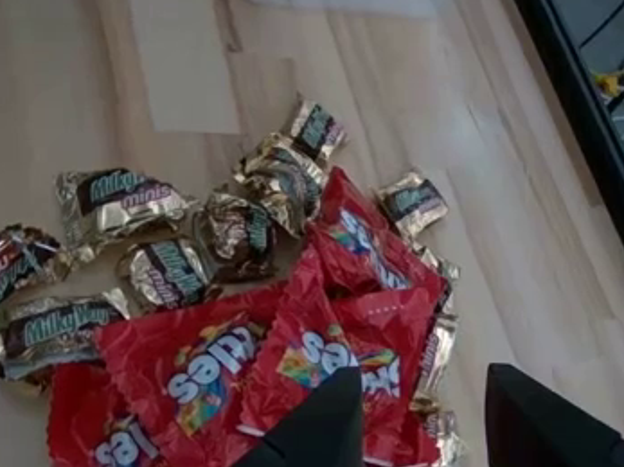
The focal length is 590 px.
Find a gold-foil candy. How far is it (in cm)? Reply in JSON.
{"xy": [160, 268], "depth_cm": 22.5}
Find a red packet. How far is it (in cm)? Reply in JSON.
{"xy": [108, 464], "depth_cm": 18.7}
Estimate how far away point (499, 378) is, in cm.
9.8
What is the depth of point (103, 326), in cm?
20.5
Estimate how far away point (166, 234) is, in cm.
23.7
